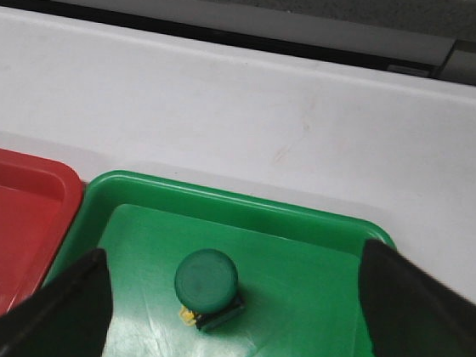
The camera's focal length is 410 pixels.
right shift needed to reach the green button at (206, 275)? Answer yes or no.
=> no
Is the red tray at (21, 199) at a distance of less than 45 centimetres from the tips of the gripper fingers? Answer yes or no.
=> yes
Is the green tray at (295, 254) less than 10 centimetres from the gripper's fingertips? Answer yes or no.
=> no
Along the approach direction, how far must the gripper still advance to reach the green button at (206, 275)?
=> 10.7 centimetres
